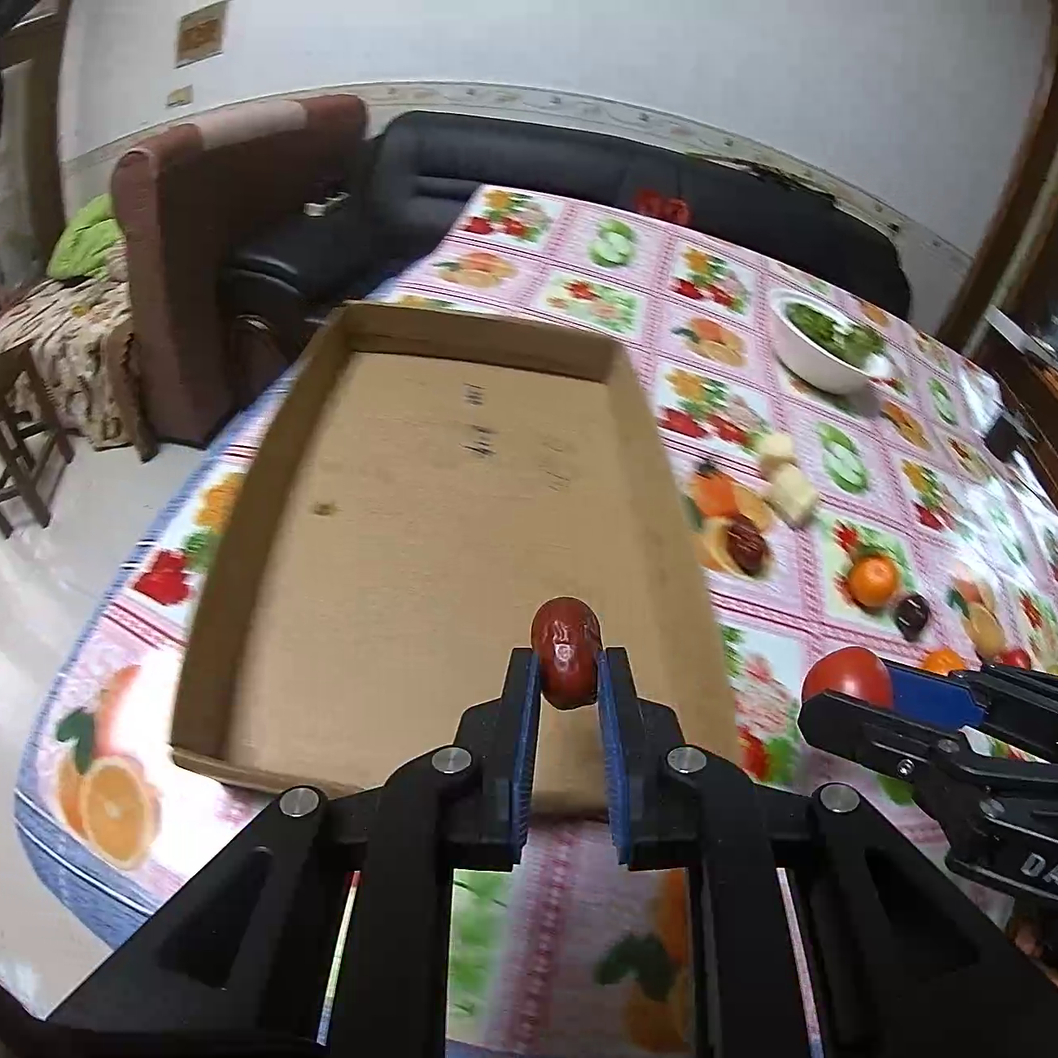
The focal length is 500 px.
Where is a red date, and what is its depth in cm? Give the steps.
Position in the image: (566, 630)
Edge pixels: (566, 596), (566, 709)
Apparent size = 709 − 596 = 113 px
Real size ≈ 3.0 cm
Depth = focal length × real size ÷ apparent size = 500 × 3.0 ÷ 113 = 13.3 cm
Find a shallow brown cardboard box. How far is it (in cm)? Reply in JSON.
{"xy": [449, 472], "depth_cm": 27.0}
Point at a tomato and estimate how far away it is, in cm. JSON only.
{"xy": [851, 670], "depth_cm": 14.1}
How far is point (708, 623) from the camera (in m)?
0.207
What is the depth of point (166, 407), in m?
1.072
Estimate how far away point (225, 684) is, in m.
0.161
